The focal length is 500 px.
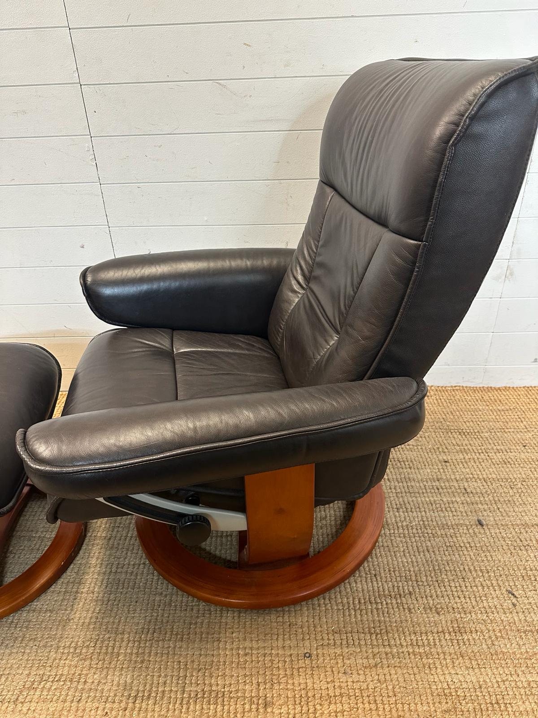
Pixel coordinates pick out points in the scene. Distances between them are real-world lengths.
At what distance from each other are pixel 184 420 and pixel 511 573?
89 centimetres

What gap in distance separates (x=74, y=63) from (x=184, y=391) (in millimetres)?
945

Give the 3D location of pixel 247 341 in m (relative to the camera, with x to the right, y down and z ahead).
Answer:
(-0.06, -0.05, 1.35)

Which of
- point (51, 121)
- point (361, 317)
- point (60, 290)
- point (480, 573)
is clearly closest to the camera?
point (361, 317)

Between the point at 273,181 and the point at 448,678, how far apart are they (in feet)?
4.27

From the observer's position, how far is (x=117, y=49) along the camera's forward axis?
4.33 ft

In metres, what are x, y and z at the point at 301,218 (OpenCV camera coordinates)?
(0.10, -0.44, 1.57)

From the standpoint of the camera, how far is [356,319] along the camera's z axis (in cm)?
87

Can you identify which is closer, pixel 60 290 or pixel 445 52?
pixel 445 52

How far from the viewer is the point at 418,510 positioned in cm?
132

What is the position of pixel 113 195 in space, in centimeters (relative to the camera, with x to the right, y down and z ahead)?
(-47, -49, 152)

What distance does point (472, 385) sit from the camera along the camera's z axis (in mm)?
1808

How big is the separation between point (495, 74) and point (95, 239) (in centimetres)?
125

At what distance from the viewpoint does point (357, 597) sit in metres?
1.11

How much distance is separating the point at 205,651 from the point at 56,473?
1.84ft

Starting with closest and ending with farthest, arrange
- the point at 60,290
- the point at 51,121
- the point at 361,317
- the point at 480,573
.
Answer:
the point at 361,317 → the point at 480,573 → the point at 51,121 → the point at 60,290

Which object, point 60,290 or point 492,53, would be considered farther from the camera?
point 60,290

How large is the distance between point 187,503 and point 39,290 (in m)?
1.10

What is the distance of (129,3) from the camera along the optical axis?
126 cm

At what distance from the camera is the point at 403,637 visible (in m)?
1.04

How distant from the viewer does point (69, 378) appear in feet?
6.03

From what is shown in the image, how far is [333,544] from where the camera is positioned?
1.16 m
